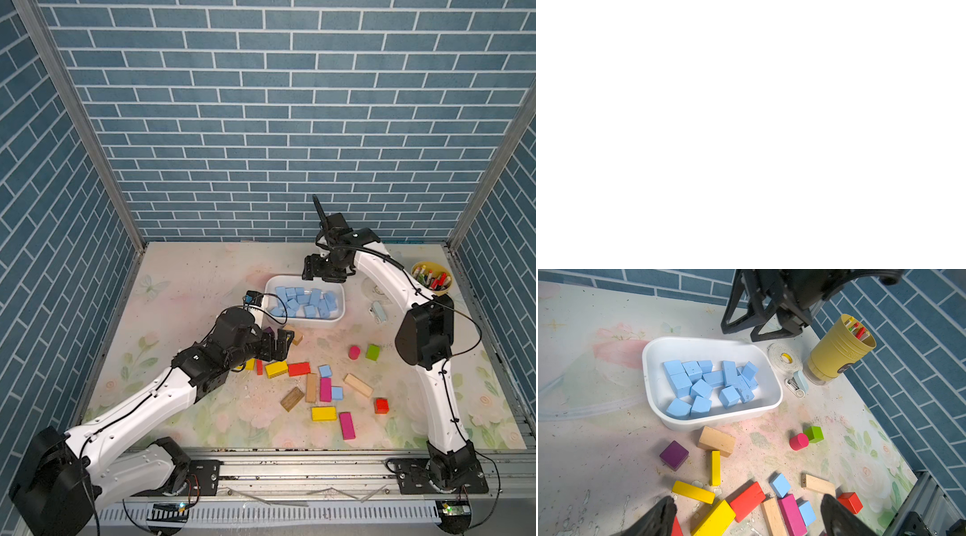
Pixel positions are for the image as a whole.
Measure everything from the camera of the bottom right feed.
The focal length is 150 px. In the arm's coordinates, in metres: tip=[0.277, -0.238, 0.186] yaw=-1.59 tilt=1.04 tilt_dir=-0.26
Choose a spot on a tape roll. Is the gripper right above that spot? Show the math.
Tape roll: at (785, 358)
Spot straight below the gripper: (707, 501)
Offset right in the image ≈ 0.194 m
Offset up in the image ≈ 0.371 m
Image right, in the arm's axes = (cos(yaw), sin(yaw)) = (cos(-1.59), sin(-1.59)) = (-0.019, -1.000)
Image up, in the arm's axes = (-sin(yaw), cos(yaw)) = (1.000, -0.019)
Move = offset right * image right + offset up * image up = 0.194 * (-0.019, -1.000) + 0.371 * (1.000, -0.019) = (0.367, -0.201) m
Goal = tip + move = (0.277, -0.238) + (0.367, -0.201) = (0.644, -0.439) m
Distance to move = sqrt(0.367^2 + (-0.201)^2) = 0.418 m
Lined up (within 0.02 m)? 0.418 >= 0.02, so no
